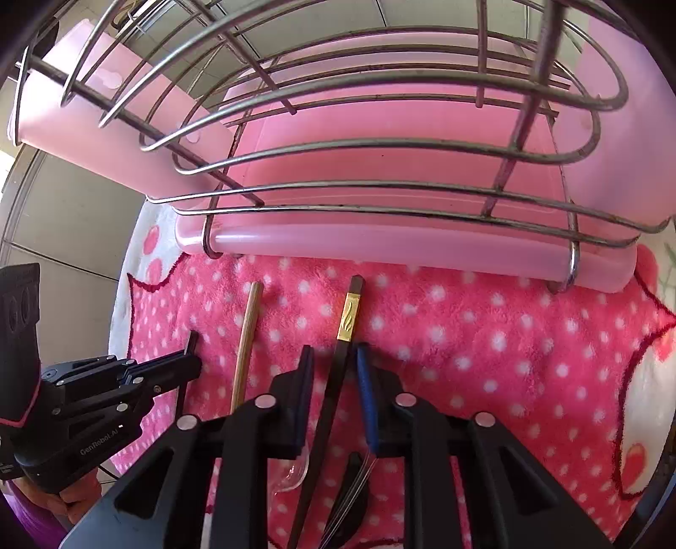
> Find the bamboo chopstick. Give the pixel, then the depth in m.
(x=247, y=334), 0.138 m
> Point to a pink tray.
(x=402, y=246)
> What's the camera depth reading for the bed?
not in view
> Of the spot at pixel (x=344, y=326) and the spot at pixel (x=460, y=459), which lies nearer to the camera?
the spot at pixel (x=460, y=459)
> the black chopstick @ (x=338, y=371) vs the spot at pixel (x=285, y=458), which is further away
the black chopstick @ (x=338, y=371)
